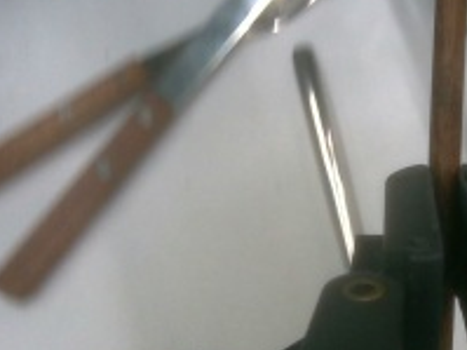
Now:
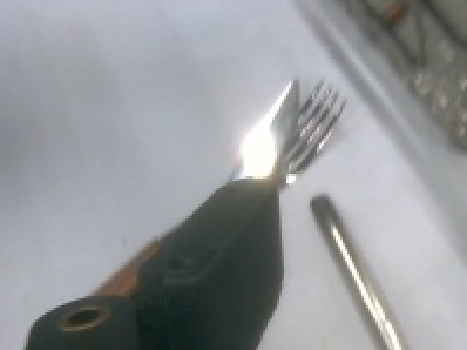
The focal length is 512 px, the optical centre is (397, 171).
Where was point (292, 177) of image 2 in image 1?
[279, 26]
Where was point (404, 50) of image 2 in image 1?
out of view
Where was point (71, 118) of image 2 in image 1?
out of view
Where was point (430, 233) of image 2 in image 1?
[405, 106]
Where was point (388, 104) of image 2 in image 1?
out of view
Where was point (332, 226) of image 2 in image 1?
[309, 80]
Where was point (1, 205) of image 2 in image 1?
out of view
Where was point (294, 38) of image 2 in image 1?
out of view
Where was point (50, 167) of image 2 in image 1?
out of view
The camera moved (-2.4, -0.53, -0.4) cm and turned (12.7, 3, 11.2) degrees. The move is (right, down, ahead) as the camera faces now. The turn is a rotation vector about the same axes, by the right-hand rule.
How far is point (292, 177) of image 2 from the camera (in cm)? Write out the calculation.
Match in image 1: (279, 26)
Lens distortion: small
With the camera's turn undone = (279, 26) rotated by (-12.7, -3, -11.2) degrees = (240, 169)
Parallax in x = 240 − 292 = -52 px
Pixels from centre = 240 − 397 = -157 px
Depth = (focal length × move right − pixels from centre × move ahead) ÷ parallax = (512 × (-2.4) − (-157) × (-0.4)) ÷ (-52) = (-1228.8 − 62.8) ÷ (-52) = -1291.6 ÷ (-52) = 24.8 cm
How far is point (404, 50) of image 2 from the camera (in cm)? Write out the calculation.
Match in image 1: out of view, so can't triangulate
Depth ≈ 23.6 cm
